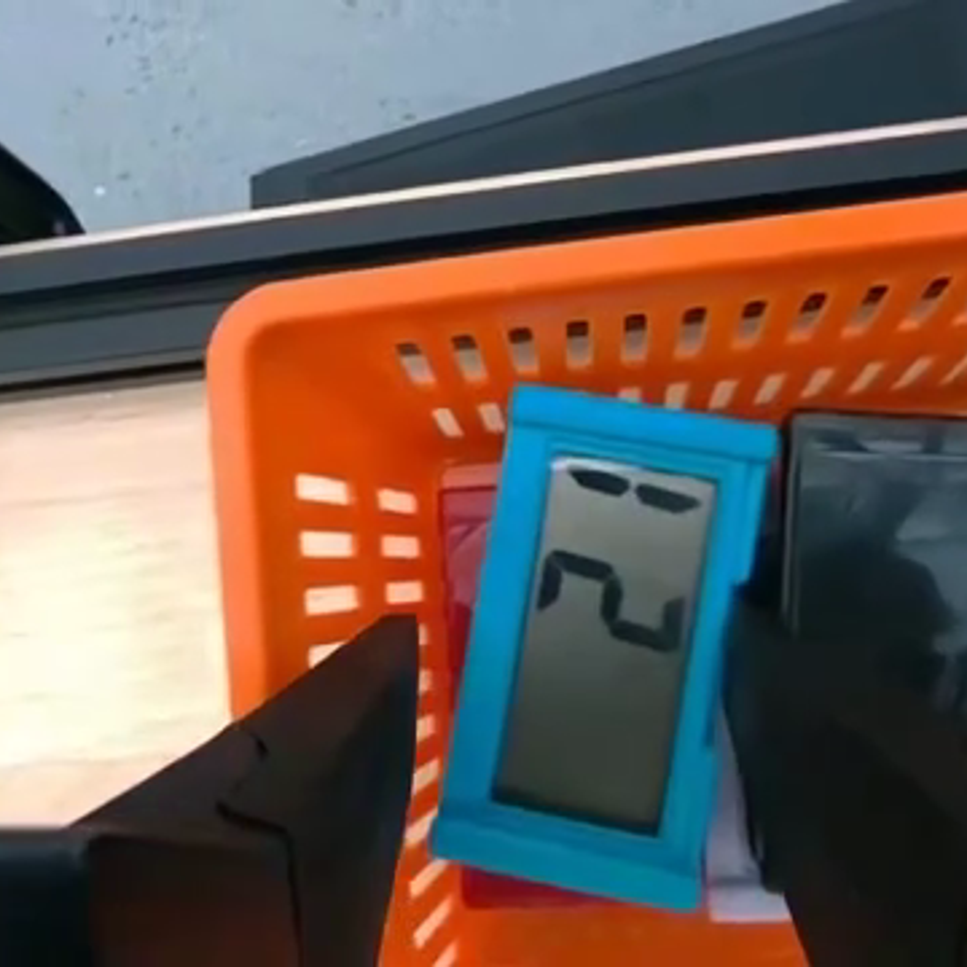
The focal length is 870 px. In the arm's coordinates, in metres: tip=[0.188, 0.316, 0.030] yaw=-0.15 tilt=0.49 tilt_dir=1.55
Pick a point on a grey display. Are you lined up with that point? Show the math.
Grey display: pixel (603, 646)
Spot straight below the gripper: (568, 644)
Gap right in the image ≈ 0.004 m
Gap up in the image ≈ 0.000 m
Image right, in the arm's axes = (cos(yaw), sin(yaw)) = (cos(-0.15), sin(-0.15)) = (0.989, -0.149)
Image up, in the arm's axes = (-sin(yaw), cos(yaw)) = (0.149, 0.989)
Move = gap right * image right + gap up * image up = 0.004 * (0.989, -0.149) + 0.000 * (0.149, 0.989) = (0.004, -0.001) m
Goal = tip + move = (0.188, 0.316) + (0.004, -0.001) = (0.192, 0.315) m
Length of the move = sqrt(0.004^2 + (-0.001)^2) = 0.004 m
Lined up (within 0.02 m)? 0.004 < 0.02, so yes
